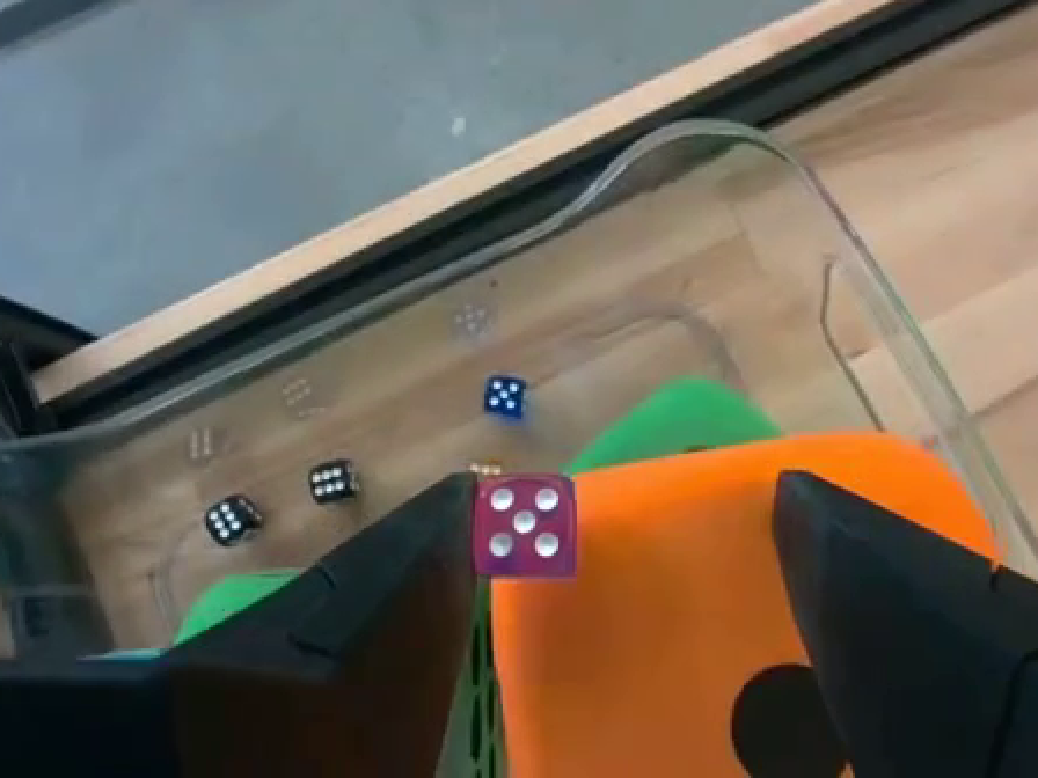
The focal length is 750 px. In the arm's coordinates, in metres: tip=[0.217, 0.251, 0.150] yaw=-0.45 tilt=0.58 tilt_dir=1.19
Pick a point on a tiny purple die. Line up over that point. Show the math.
Tiny purple die: at (524, 522)
Where the gripper would land: (634, 498)
Error right in the picture ≈ -0.014 m
Error up in the picture ≈ -0.003 m
Picture right, in the arm's axes = (cos(yaw), sin(yaw)) = (cos(-0.45), sin(-0.45)) = (0.900, -0.435)
Picture up, in the arm's axes = (-sin(yaw), cos(yaw)) = (0.435, 0.900)
Move = error right * picture right + error up * picture up = -0.014 * (0.900, -0.435) + (-0.003) * (0.435, 0.900) = (-0.014, 0.003) m
New position = tip + move = (0.217, 0.251) + (-0.014, 0.003) = (0.203, 0.254) m
Length of the move = sqrt((-0.014)^2 + 0.003^2) = 0.014 m
Already lined up (within 0.02 m)? 0.014 < 0.02, so yes
